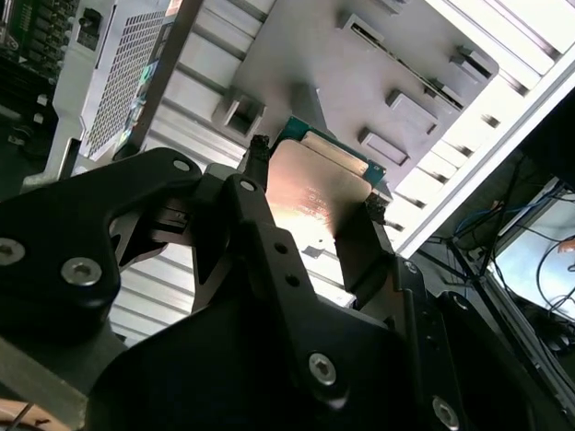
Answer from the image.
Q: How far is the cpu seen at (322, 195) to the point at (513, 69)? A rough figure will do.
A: 334 mm.
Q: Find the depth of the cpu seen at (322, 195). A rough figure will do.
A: 150 mm.
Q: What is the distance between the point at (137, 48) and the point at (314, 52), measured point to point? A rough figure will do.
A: 165 mm.
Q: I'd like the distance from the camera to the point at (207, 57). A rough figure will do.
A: 356 mm.
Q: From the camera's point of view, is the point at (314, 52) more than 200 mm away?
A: Yes.
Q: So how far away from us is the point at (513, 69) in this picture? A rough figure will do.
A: 366 mm.
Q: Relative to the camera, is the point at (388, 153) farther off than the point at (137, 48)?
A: Yes.
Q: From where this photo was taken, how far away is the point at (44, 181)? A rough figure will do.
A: 250 mm.
